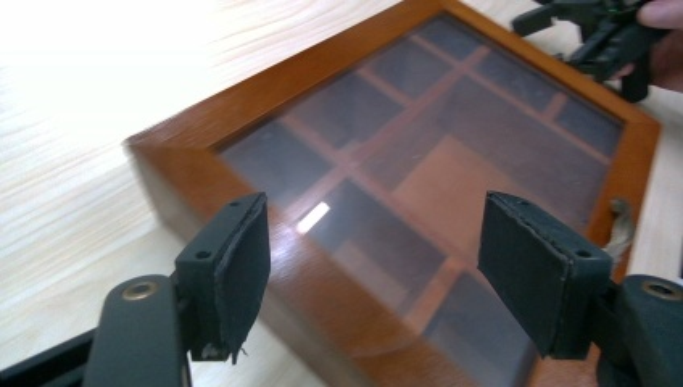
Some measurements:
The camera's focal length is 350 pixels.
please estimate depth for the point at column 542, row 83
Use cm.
Roughly 25.1 centimeters.

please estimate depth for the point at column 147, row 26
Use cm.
Roughly 26.9 centimeters.

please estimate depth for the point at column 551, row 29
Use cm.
Roughly 42.5 centimeters.

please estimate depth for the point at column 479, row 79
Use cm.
Roughly 23.8 centimeters.

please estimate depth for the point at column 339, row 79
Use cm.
Roughly 20.5 centimeters.

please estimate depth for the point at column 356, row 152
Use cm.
Roughly 17.9 centimeters.

